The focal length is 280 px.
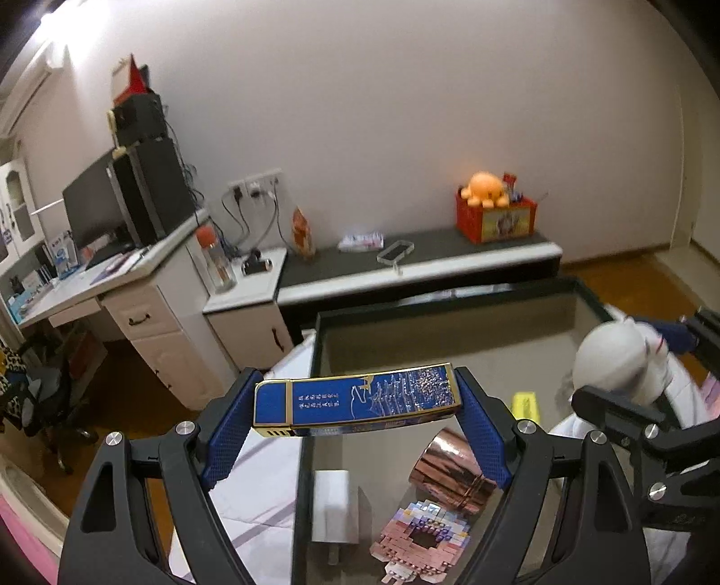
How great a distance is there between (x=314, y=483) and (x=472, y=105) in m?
1.317

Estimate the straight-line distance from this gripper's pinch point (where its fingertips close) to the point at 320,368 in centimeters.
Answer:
9.4

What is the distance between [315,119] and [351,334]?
3.279ft

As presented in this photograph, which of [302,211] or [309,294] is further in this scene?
[302,211]

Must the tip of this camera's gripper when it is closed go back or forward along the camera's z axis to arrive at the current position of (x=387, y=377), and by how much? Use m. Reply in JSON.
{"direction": "back", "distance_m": 0.033}

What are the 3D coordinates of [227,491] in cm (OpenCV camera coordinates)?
(-10.1, 15.8, 16.6)

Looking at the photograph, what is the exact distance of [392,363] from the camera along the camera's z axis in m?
0.256

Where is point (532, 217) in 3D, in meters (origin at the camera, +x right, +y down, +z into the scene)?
(0.773, -0.342, 0.983)

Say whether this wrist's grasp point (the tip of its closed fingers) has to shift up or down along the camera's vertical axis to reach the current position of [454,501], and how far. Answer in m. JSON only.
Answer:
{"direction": "down", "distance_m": 0.086}

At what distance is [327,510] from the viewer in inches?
4.92

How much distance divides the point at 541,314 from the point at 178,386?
1.220m

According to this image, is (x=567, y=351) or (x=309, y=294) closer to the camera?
(x=567, y=351)

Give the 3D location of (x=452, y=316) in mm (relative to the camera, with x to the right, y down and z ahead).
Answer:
(91, 18, 245)

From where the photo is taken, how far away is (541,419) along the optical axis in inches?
6.80

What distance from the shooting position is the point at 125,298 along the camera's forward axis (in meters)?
0.678

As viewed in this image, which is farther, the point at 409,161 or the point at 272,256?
the point at 272,256

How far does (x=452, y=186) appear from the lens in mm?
1116

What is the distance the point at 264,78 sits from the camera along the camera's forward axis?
79.4 centimetres

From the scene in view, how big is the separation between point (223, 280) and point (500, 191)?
113.3cm

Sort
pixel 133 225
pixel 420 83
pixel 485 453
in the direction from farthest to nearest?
pixel 420 83 → pixel 133 225 → pixel 485 453

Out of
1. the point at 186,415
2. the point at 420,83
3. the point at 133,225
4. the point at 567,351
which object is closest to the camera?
the point at 567,351

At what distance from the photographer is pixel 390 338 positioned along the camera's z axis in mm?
254

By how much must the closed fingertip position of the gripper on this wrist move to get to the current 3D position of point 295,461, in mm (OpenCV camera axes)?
(-46, 96, 59)

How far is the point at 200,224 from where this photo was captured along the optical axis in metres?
0.991

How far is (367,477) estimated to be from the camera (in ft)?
0.558

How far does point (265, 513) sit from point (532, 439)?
0.631 ft

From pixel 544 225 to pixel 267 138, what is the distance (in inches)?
57.22
